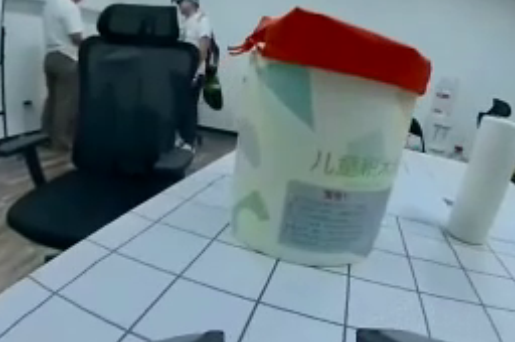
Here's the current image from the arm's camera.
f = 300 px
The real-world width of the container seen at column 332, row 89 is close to 15 cm.
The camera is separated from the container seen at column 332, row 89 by 23 cm.
